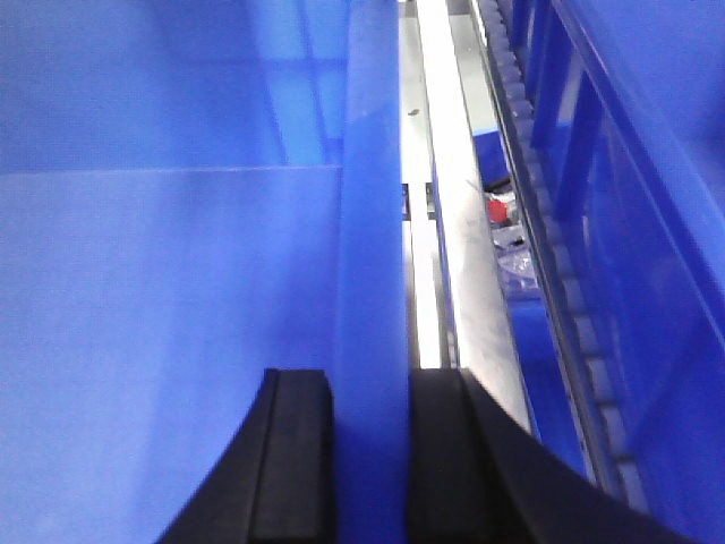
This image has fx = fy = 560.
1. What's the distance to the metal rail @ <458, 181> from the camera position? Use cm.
45.4
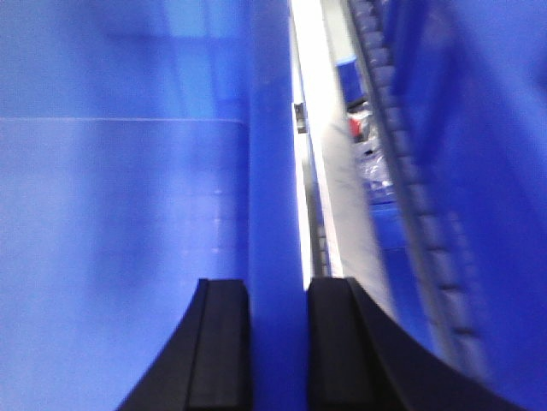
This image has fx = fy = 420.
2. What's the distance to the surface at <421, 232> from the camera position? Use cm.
35.0
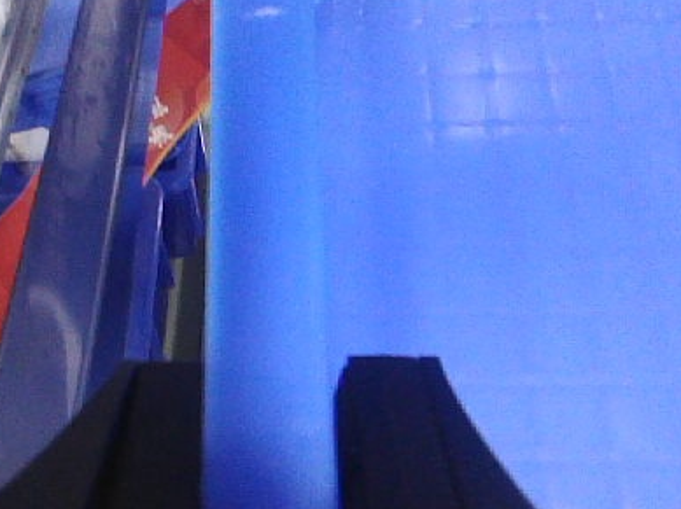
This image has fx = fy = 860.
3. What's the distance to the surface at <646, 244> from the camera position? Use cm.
29.0
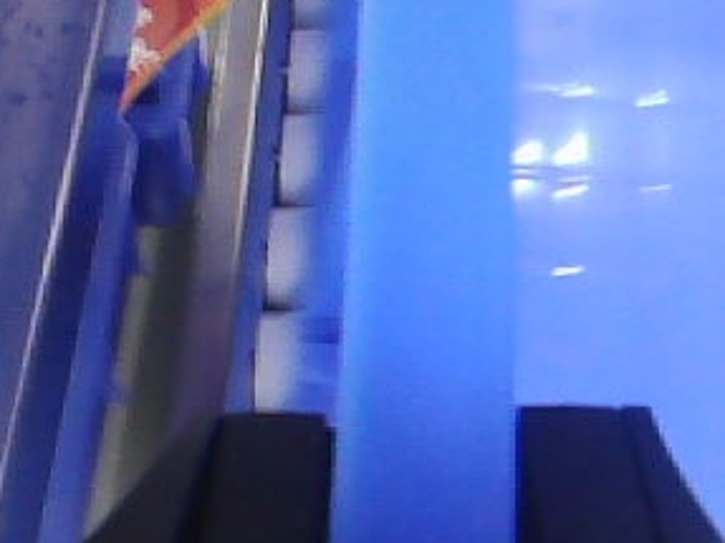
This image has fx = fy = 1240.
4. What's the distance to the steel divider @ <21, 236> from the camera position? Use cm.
34.1
